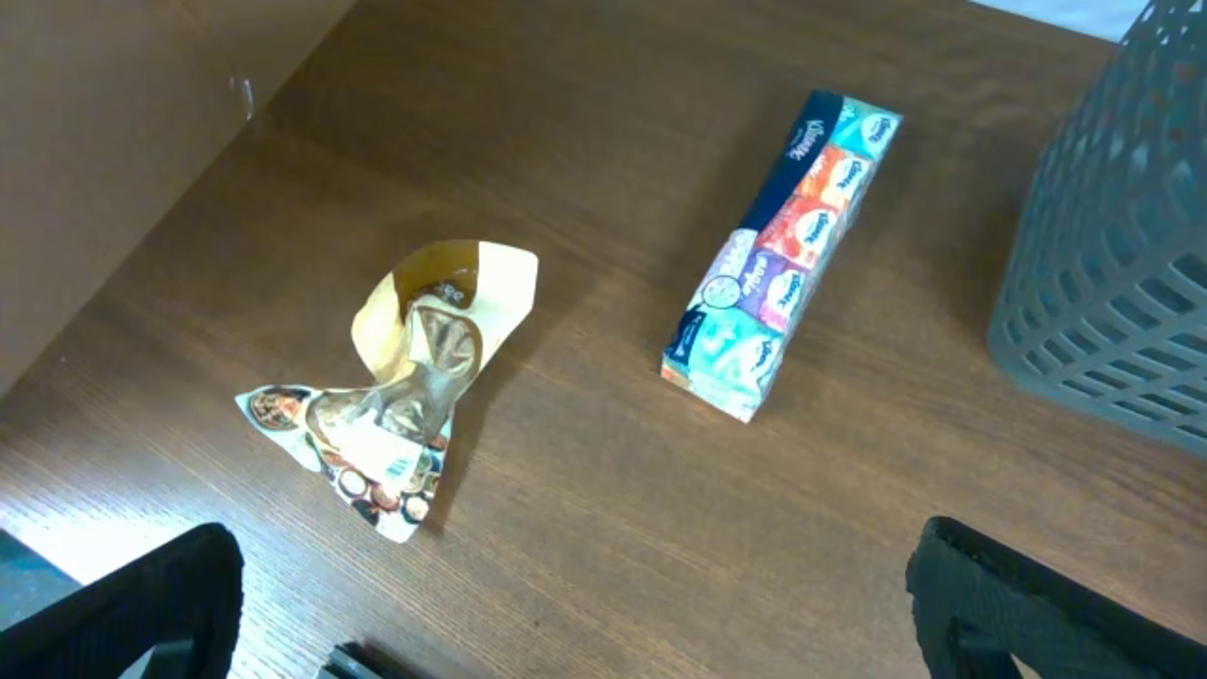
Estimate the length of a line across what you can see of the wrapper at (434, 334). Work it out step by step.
True span ≈ 19.9 cm
Opposite edges: (319, 471), (509, 247)
Apparent span = √((509 - 319)² + (471 - 247)²) = 294 px
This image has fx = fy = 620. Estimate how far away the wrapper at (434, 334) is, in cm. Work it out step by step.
Depth = focal length × true span / apparent span = 620 × 19.9 / 294 = 42.0 cm
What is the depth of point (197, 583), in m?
0.09
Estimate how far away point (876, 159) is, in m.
0.46
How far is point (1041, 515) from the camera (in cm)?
40.9
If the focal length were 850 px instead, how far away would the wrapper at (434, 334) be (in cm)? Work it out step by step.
Depth = focal length × true span / apparent span = 850 × 19.9 / 294 = 57.5 cm
